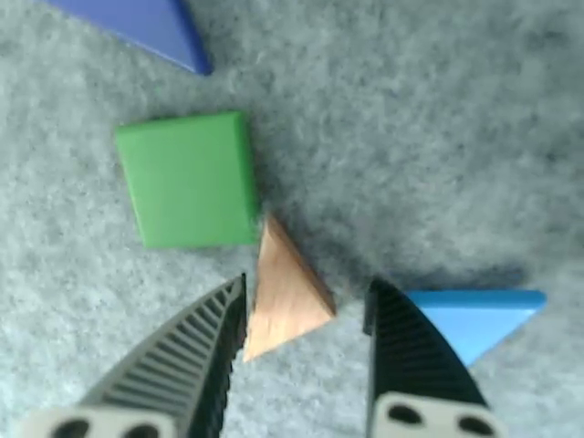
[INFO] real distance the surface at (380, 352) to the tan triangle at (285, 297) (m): 0.030
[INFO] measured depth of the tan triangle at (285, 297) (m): 0.108
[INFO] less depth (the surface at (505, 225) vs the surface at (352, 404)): surface at (505, 225)
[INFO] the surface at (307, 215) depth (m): 0.106
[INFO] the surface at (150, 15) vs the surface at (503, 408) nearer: surface at (150, 15)
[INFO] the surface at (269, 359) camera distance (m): 0.127
